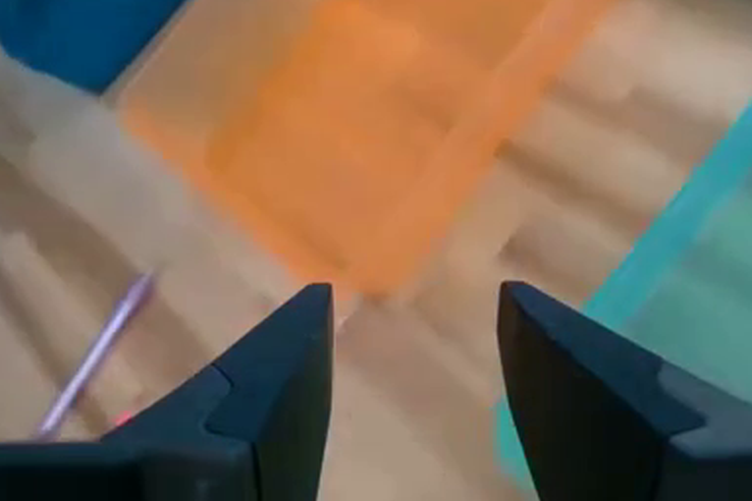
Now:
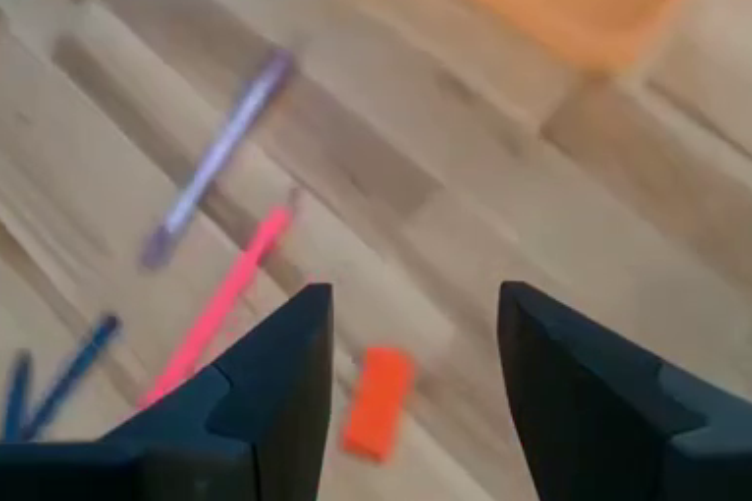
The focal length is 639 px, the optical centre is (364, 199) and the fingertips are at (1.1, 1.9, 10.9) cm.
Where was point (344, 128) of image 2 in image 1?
[183, 339]
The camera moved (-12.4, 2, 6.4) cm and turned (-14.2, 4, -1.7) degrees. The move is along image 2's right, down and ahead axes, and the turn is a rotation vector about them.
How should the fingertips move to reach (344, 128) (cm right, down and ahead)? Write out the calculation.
Same point in image 1: (183, 339)
Lens distortion: small
Without the rotation = (183, 339) rotated by (14.2, -4, 1.7) degrees = (136, 174)
Parallax in x = 136 - 344 = -208 px
Pixels from centre = 136 - 364 = -228 px
Depth = (focal length * move right - pixels from centre * move ahead) / parallax = (639 * (-12.4) - (-228) * 6.4) / (-208) = (-7923.6 - (-1459.2)) / (-208) = -6464.4 / (-208) = 31.1 cm
Right of the camera = (x - centre x) * depth / focal length = (344 - 364) * 31.1 / 639 = -1.0 cm
Down from the camera = (y - centre y) * depth / focal length = (128 - 199) * 31.1 / 639 = -3.5 cm
From the fingertips = (right, down, depth) - fingertips = (-1.0, -3.5, 31.1) - (1.1, 1.9, 10.9) = (-2.1, -5.4, 20.2) cm
Between the fingers? no
